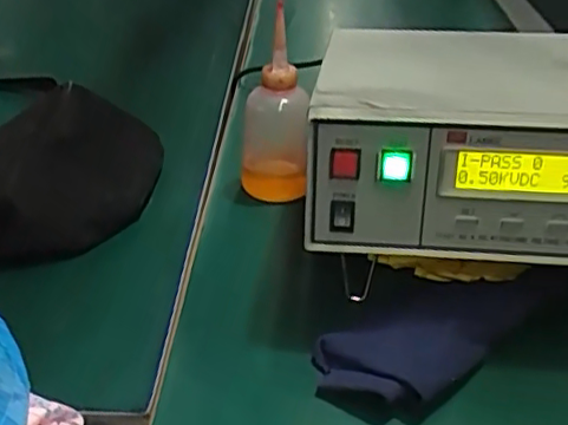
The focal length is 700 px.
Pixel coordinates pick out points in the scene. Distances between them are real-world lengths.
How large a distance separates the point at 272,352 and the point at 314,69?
45.2 centimetres

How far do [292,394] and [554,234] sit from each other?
19.0 centimetres

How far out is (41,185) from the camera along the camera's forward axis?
0.595 m

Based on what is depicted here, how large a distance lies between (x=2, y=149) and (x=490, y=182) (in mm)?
396

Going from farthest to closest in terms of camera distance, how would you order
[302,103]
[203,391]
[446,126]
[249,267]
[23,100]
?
1. [23,100]
2. [302,103]
3. [249,267]
4. [203,391]
5. [446,126]

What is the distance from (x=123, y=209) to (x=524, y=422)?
368 millimetres

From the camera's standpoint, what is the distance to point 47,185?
598 millimetres

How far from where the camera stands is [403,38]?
73.7 centimetres

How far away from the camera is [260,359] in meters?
0.472

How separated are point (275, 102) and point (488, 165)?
0.827 feet

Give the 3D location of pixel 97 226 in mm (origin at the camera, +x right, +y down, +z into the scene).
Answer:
(-155, 11, 582)

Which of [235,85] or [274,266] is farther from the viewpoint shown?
[235,85]

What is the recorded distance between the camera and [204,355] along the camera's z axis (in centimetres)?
48.5

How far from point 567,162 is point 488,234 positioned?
62 millimetres

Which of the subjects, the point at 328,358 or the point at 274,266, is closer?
the point at 328,358

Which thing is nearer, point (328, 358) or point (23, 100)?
point (328, 358)

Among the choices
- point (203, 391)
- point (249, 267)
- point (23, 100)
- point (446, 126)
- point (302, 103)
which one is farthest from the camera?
point (23, 100)

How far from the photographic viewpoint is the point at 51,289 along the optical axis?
1.797 ft

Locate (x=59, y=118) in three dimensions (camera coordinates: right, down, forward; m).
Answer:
(-0.214, -0.090, 0.671)

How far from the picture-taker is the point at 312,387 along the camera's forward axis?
0.444m

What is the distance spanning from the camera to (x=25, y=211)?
562 millimetres

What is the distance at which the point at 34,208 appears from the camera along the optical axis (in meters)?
0.567

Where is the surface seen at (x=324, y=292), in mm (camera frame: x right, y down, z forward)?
(30, 61, 534)
